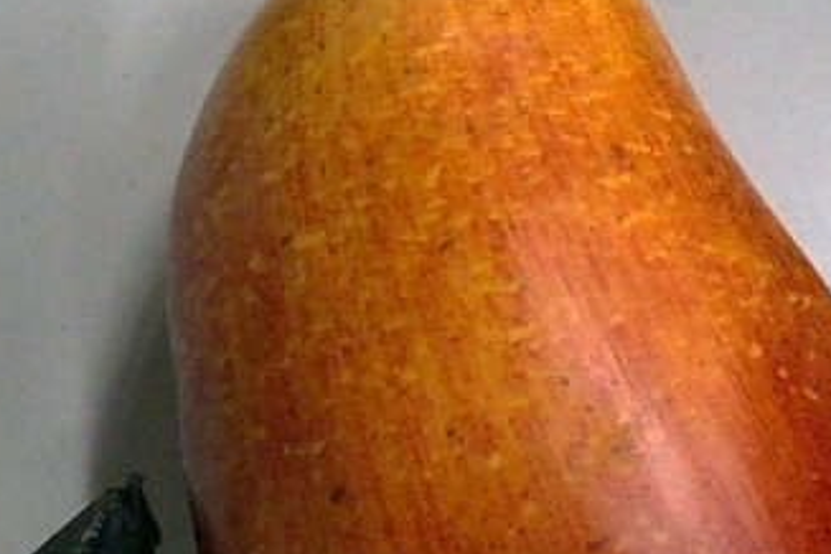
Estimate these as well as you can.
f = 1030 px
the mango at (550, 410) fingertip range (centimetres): 3.3
